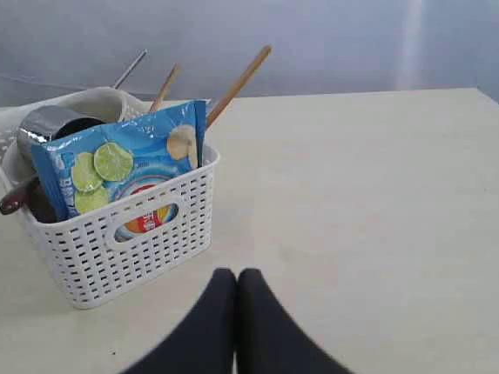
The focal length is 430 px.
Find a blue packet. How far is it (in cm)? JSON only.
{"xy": [101, 164], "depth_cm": 29.4}
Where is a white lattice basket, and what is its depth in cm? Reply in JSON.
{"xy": [93, 267], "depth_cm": 31.0}
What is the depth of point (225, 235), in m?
0.41
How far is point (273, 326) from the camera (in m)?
0.09
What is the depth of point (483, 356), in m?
0.29
